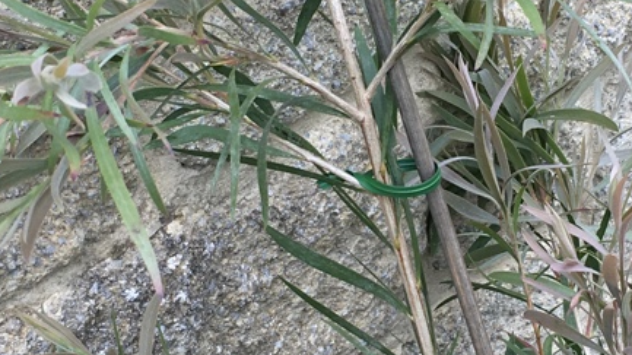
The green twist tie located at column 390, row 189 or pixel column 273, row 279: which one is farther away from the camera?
pixel column 273, row 279

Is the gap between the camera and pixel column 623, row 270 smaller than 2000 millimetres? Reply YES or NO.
YES

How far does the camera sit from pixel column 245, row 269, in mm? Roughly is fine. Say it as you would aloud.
one thousand ninety-four millimetres

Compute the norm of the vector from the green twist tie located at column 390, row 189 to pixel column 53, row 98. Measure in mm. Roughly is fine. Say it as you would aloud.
two hundred forty millimetres

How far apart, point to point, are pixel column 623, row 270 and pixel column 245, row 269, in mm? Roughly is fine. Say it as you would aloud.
two hundred thirty-nine millimetres

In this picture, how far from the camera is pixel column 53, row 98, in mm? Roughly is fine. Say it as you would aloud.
seven hundred four millimetres

